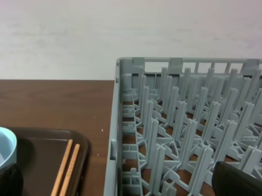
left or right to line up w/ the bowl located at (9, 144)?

Left.

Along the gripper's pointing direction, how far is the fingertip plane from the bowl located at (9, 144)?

18.4 cm.

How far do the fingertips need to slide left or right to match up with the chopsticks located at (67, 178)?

6.7 cm left.

